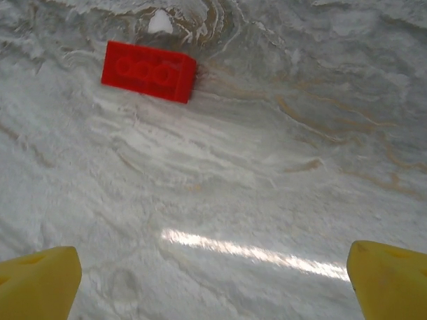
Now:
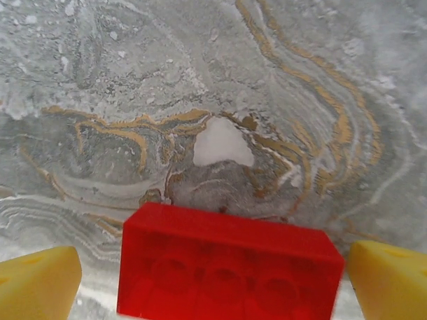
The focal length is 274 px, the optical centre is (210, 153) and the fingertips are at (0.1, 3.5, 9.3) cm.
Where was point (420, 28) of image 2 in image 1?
out of view
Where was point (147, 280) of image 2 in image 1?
[114, 69]
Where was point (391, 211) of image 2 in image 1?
[231, 55]
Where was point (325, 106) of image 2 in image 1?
[204, 2]
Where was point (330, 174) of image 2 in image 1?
[205, 36]
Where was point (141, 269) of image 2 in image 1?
[112, 62]
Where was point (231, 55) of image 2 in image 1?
out of view
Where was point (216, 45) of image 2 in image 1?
out of view
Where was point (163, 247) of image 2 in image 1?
[121, 53]
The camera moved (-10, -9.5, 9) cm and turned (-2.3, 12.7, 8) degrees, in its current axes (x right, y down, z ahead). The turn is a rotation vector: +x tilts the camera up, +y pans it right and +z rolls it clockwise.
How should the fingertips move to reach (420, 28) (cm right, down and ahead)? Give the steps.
Same point in image 1: out of view, so can't triangulate
Estimated depth: about 8.5 cm
Right of the camera = (x - centre x) * depth / focal length = (420 - 210) * 8.5 / 274 = 6.5 cm
Down from the camera = (y - centre y) * depth / focal length = (28 - 153) * 8.5 / 274 = -3.9 cm
From the fingertips = (right, down, depth) - fingertips = (6.5, -3.9, 8.5) - (0.1, 3.5, 9.3) = (6.4, -7.4, -0.8) cm
Between the fingers? no
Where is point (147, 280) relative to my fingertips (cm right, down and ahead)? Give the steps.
Same point in image 1: (114, 69)
Lens distortion: small
Without the rotation = (114, 69) rotated by (2.3, -12.7, -8) degrees = (23, 67)
Disparity in y = 67 - 280 = -213 px
Pixels from centre = 67 - 153 = -86 px
Depth = (focal length * move down - pixels from centre * move ahead) / disparity = (274 * (-9.5) - (-86) * 9) / (-213) = (-2603 - (-774)) / (-213) = -1829 / (-213) = 8.6 cm
Right of the camera = (x - centre x) * depth / focal length = (147 - 210) * 8.6 / 274 = -2.0 cm
Down from the camera = (y - centre y) * depth / focal length = (280 - 153) * 8.6 / 274 = 4.0 cm
From the fingertips = (right, down, depth) - fingertips = (-2.0, 4.0, 8.6) - (0.1, 3.5, 9.3) = (-2.1, 0.5, -0.7) cm
Between the fingers? maybe
